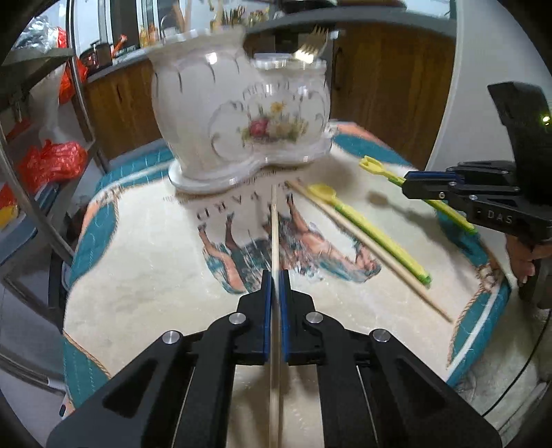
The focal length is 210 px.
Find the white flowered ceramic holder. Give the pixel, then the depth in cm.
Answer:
[241, 114], 14.8 cm

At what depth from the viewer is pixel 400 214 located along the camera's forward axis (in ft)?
0.592

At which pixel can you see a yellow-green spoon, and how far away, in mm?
(370, 228), 161 mm

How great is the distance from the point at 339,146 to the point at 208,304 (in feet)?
0.835

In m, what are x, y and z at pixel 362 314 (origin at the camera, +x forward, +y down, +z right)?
(0.120, 0.057, 0.057)

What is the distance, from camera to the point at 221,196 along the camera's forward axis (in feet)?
0.666

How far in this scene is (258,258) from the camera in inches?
6.05

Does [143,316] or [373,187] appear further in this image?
[373,187]

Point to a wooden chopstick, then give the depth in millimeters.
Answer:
(274,223), 161 millimeters

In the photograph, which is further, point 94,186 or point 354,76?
point 94,186

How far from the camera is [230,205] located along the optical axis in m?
0.194

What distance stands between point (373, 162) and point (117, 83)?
63.01 inches

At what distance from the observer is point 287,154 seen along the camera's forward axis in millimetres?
205

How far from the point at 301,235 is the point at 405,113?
18.64 inches

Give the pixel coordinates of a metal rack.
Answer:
(38, 210)

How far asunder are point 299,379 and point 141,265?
0.144m

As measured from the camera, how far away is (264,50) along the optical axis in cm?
79.4

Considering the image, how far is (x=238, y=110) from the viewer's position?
0.144 m

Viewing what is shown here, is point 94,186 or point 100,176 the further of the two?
point 100,176

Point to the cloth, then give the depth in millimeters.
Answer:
(138, 275), 142 millimeters

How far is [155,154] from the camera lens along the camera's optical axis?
9.60 inches

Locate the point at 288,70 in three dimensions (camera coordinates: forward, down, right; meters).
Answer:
(0.142, -0.131, 0.013)
